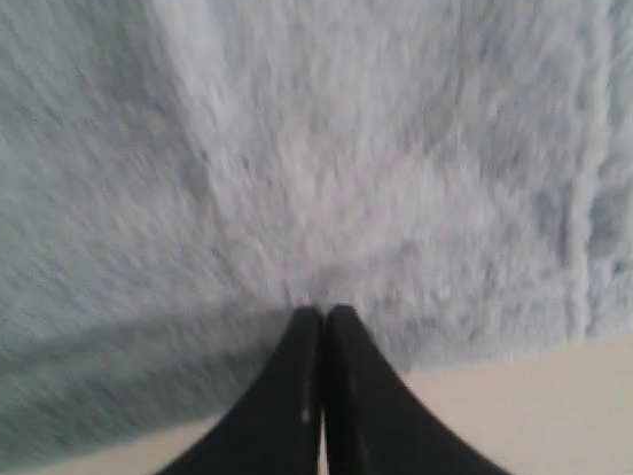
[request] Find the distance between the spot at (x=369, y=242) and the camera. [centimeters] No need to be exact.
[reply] It's 12cm away.
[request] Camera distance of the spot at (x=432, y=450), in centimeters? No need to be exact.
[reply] About 7cm.
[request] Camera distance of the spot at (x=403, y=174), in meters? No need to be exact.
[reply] 0.12m, roughly.
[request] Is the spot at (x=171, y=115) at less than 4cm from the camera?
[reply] no
